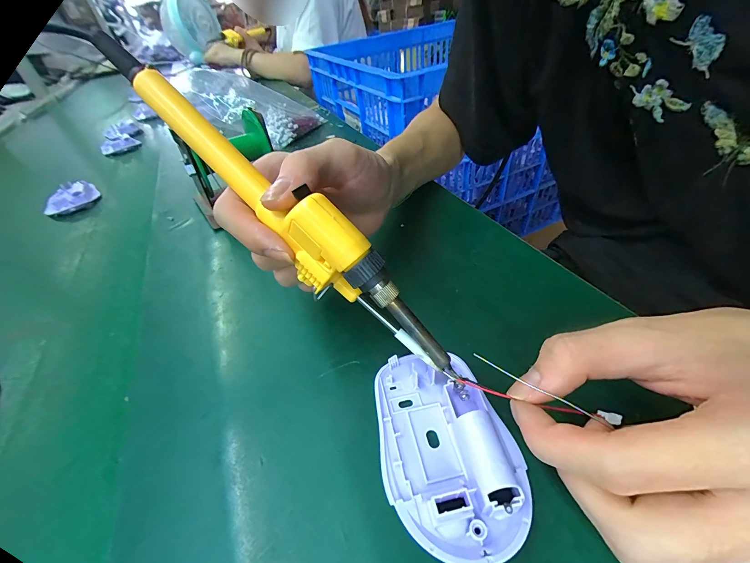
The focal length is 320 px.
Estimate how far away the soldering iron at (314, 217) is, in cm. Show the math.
Edge pixels: (99, 31), (440, 372)
Actual size across the view ≈ 23.8 cm
Size in pixels = √((440 − 99)² + (372 − 31)²) = 482 px
Distance from the camera = focal length × actual size ÷ size in pixels = 320 × 23.8 ÷ 482 = 15.8 cm
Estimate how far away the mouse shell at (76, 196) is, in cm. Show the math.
Edge pixels: (43, 212), (99, 191)
Actual size across the view ≈ 7.9 cm
Size in pixels = √((99 − 43)² + (212 − 191)²) = 60 px
Distance from the camera = focal length × actual size ÷ size in pixels = 320 × 7.9 ÷ 60 = 42.1 cm
